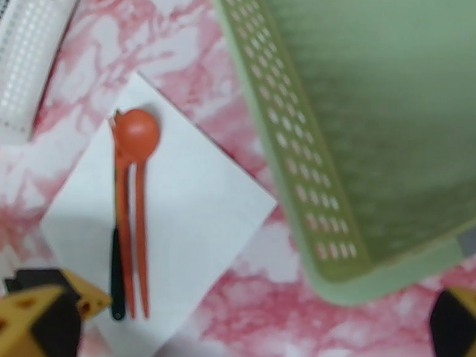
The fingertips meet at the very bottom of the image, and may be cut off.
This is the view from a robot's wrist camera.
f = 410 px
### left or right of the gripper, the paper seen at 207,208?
Left, that's it.

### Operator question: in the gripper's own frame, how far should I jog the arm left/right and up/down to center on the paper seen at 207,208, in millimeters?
You'd move 38 mm left and 109 mm down.

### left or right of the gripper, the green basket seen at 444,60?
Right, that's it.

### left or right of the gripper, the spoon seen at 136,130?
Left, that's it.

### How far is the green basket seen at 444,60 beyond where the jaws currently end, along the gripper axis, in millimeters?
178 mm in the pointing direction.

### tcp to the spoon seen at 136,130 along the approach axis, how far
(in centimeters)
About 23.5 cm.

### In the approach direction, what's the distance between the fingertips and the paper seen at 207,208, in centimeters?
Close to 17.8 cm.

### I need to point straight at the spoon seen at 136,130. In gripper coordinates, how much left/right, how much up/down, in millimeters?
It's 101 mm left and 74 mm down.

